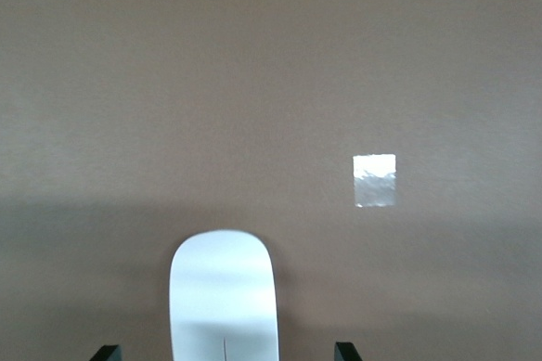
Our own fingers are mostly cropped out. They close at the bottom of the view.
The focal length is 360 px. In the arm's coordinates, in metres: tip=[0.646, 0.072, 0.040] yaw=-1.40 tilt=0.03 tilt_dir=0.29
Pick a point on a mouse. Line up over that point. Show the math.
Mouse: pixel (225, 327)
Spot straight below the gripper: (234, 319)
Gap right in the picture ≈ -0.006 m
Gap up in the picture ≈ -0.004 m
Picture right, in the arm's axes = (cos(yaw), sin(yaw)) = (cos(-1.40), sin(-1.40)) = (0.170, -0.985)
Picture up, in the arm's axes = (-sin(yaw), cos(yaw)) = (0.985, 0.170)
Move = gap right × picture right + gap up × picture up = -0.006 × (0.170, -0.985) + (-0.004) × (0.985, 0.170) = (-0.005, 0.005) m
New position = tip + move = (0.646, 0.072) + (-0.005, 0.005) = (0.641, 0.077) m
Distance to move = √((-0.005)² + 0.005²) = 0.007 m
Lined up before the move (within 0.02 m)? 0.007 < 0.02, so yes
